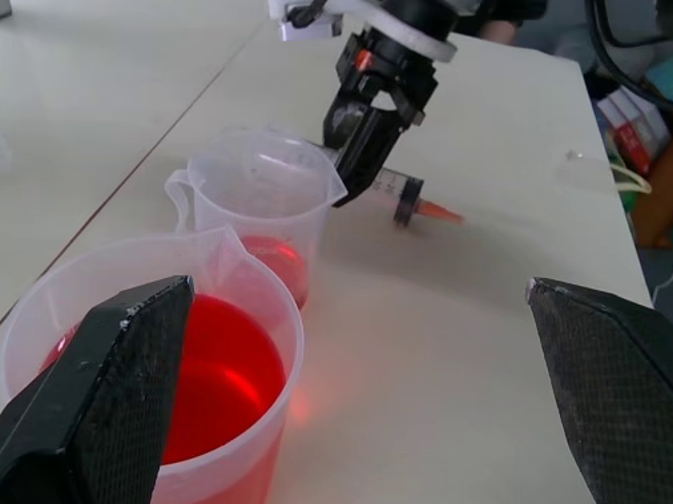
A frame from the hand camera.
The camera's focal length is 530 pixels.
Tell me the distance from the viewpoint to the point at [169, 257]. [inches] Just the number.
Answer: 8.2
Which is the closer of the two, the point at [623, 305] or the point at [375, 88]?
Answer: point at [623, 305]
Of the point at [456, 234] and the point at [184, 314], which is a longer way from the camera?
Answer: point at [456, 234]
The point at [168, 279] — depth, in inches? Just the number.
Answer: 3.8
Is the point at [153, 330] in excess of 1.3 inches from the lens? Reply YES or NO.
Answer: YES
From the point at [623, 305], how far is the point at [169, 257], in inches? Just the number.
Answer: 6.7
